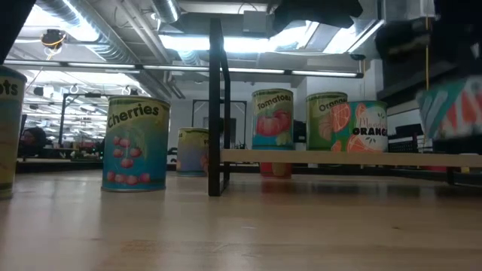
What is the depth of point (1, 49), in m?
0.38
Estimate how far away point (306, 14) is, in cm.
30.9
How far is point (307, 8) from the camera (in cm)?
30.8
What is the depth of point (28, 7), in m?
0.38
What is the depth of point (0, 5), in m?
0.35
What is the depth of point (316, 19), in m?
0.31
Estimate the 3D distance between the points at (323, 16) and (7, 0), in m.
0.45
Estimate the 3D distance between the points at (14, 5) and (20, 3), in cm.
0.9
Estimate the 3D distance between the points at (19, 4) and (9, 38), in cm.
5.5
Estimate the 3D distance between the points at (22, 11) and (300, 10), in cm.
41.8
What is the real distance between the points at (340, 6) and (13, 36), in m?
0.48
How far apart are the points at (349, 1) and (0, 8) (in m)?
0.47
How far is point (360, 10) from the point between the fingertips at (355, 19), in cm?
1.4
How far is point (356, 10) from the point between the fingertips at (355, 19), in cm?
1.5
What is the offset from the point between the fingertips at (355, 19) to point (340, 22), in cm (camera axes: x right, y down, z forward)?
-1.4, 0.0, 0.8
